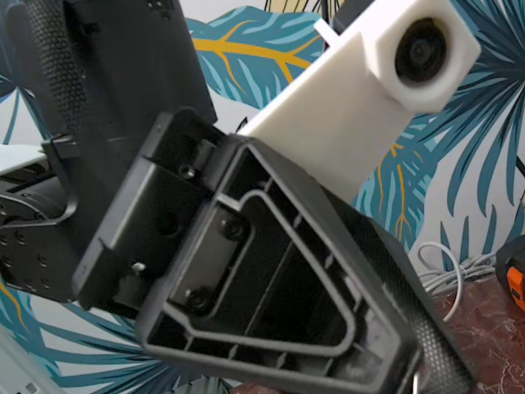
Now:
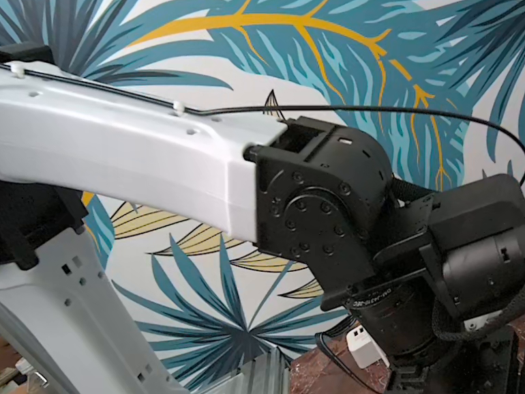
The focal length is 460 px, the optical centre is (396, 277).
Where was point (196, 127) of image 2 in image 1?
moved
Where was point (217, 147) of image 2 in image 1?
moved
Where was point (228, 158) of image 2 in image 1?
moved
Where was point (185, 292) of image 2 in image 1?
hidden
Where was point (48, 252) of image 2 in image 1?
moved
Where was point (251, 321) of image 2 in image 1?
hidden
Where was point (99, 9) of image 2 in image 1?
hidden
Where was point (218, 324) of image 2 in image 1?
hidden
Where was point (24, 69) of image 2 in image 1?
moved
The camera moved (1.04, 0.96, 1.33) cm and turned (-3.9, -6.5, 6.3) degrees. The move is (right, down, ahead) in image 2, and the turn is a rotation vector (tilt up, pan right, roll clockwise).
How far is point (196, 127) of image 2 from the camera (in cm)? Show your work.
In image 1: it moved, so can't triangulate
Depth by eye ~ 25.4 cm
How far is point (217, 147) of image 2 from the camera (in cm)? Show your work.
In image 1: it moved, so can't triangulate
Depth by eye ~ 24.4 cm
